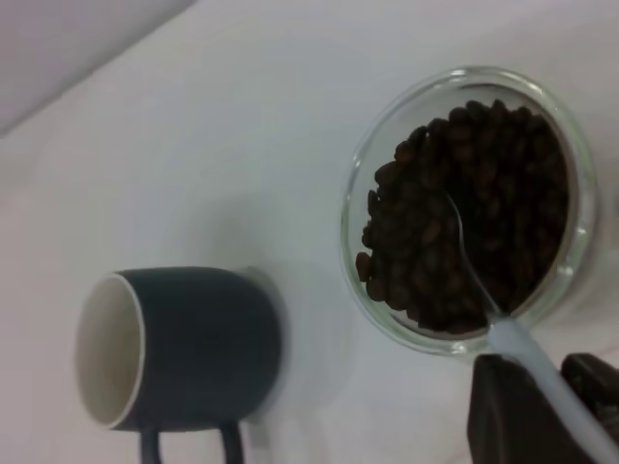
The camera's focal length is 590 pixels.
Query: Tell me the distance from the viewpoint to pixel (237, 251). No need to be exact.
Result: about 38 cm
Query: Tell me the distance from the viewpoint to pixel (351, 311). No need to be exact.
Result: about 30 cm
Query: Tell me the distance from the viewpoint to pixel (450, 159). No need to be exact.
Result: about 19 cm
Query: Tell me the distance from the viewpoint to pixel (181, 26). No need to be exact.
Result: about 46 cm
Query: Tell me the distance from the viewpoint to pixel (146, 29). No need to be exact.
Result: about 49 cm
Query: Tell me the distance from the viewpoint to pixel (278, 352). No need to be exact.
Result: about 34 cm
